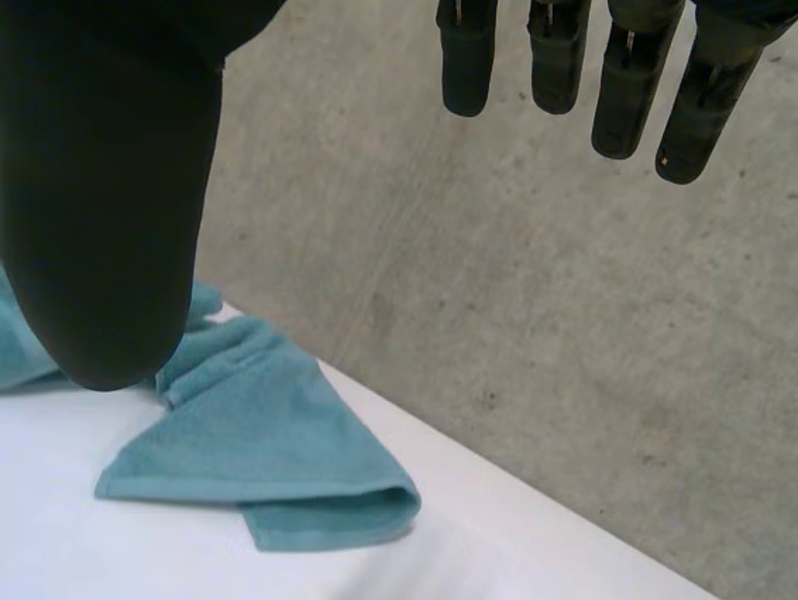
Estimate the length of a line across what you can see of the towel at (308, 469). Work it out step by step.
True size ≈ 24.9 cm
Edges: (158, 394), (411, 520)
Apparent size = sqrt((411 - 158)^2 + (520 - 394)^2) = 283 px
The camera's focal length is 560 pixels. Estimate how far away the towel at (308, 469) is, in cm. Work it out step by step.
Distance from the camera = focal length * true size / apparent size = 560 * 24.9 / 283 = 49.3 cm
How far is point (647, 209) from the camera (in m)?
0.640
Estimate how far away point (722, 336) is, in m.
0.630
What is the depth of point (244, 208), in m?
0.793
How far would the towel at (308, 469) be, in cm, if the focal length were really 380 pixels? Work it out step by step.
Distance from the camera = focal length * true size / apparent size = 380 * 24.9 / 283 = 33.4 cm
